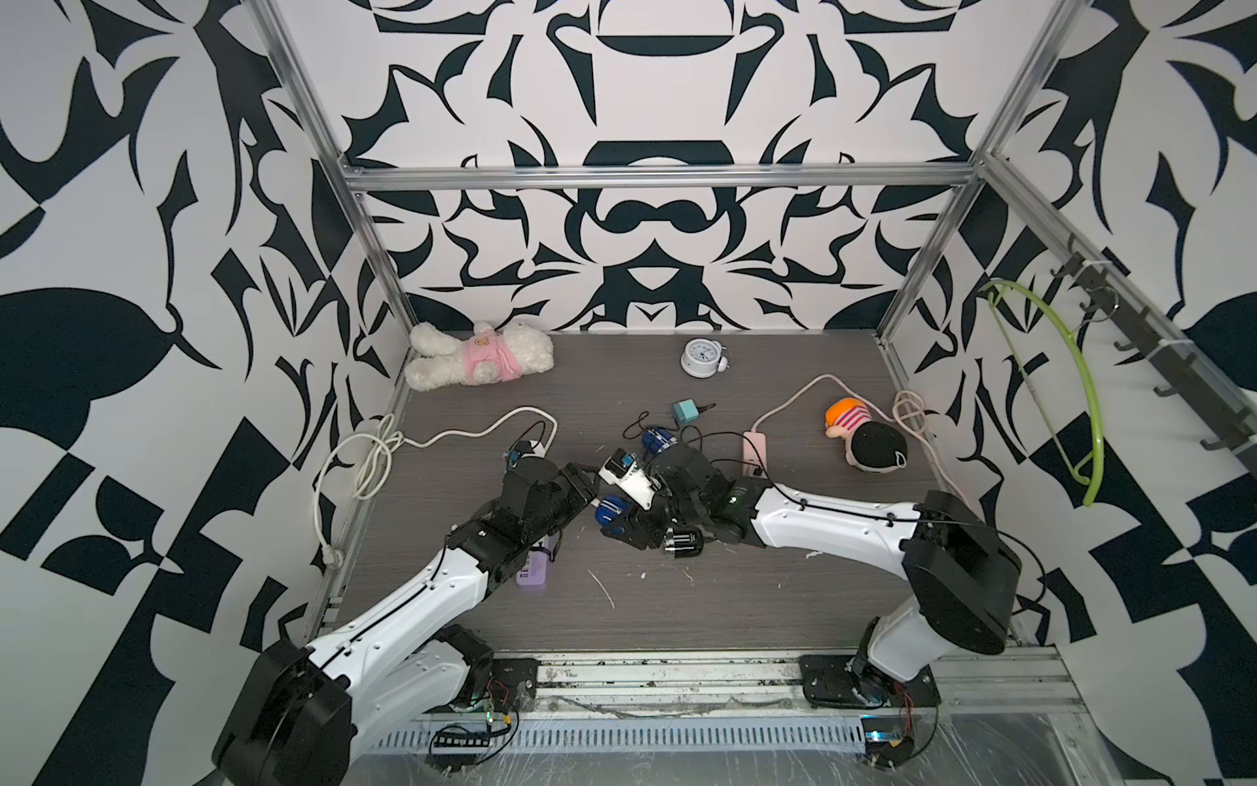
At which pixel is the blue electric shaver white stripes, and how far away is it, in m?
(607, 509), 0.792 m
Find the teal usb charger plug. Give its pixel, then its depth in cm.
(687, 410), 105.1 cm
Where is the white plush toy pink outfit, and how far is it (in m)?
(439, 360), 1.033 m
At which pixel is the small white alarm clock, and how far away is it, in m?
(700, 357), 1.126 m
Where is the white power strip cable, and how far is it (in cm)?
(330, 555), 88.9 cm
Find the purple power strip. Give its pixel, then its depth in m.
(534, 571), 0.837 m
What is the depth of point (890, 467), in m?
0.921
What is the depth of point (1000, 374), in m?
0.876
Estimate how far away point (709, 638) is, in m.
0.801
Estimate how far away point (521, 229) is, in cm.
104.2
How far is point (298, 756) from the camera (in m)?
0.393
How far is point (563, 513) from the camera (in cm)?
72.0
